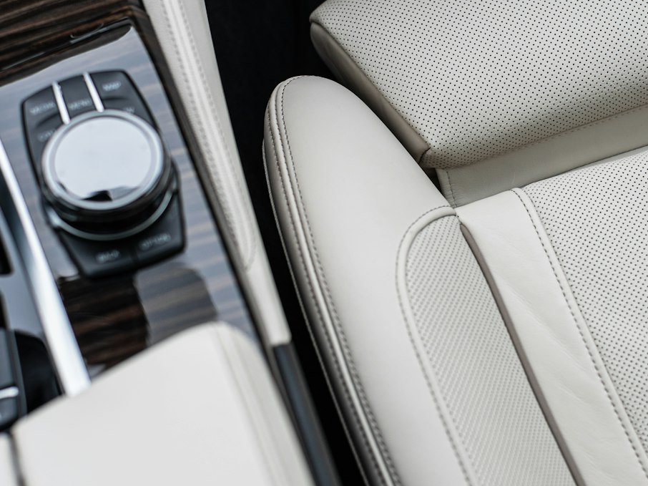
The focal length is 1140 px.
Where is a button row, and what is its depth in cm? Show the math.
Location: (77, 105)
Edges: (25, 125), (133, 86)
Apparent size = √((133 − 25)² + (125 − 86)²) = 115 px
Actual size ≈ 5.2 cm
Distance = focal length × actual size ÷ apparent size = 1140 × 5.2 ÷ 115 = 51.5 cm
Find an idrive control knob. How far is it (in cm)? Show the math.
Location: (106, 175)
Edges: (41, 166), (172, 182)
Apparent size = √((172 − 41)² + (182 − 166)²) = 132 px
Actual size ≈ 5.6 cm
Distance = focal length × actual size ÷ apparent size = 1140 × 5.6 ÷ 132 = 48.4 cm
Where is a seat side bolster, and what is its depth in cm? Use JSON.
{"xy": [390, 387], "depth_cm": 53.8}
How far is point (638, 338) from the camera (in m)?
0.59
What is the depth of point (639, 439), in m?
0.58
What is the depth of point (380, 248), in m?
0.57
